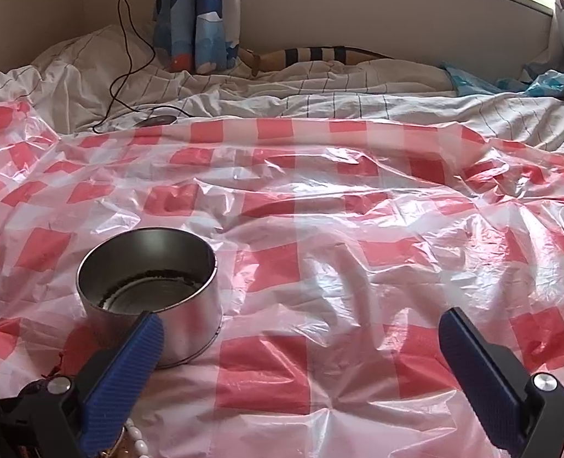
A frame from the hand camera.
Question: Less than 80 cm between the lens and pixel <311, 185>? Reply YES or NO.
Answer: YES

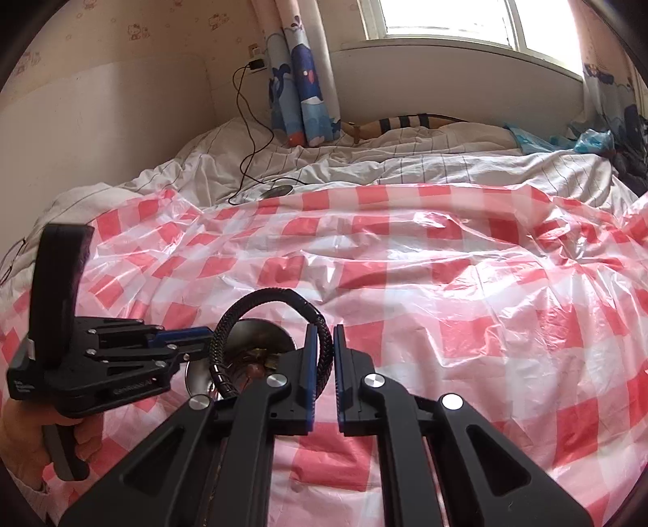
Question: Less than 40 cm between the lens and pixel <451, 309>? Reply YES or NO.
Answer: YES

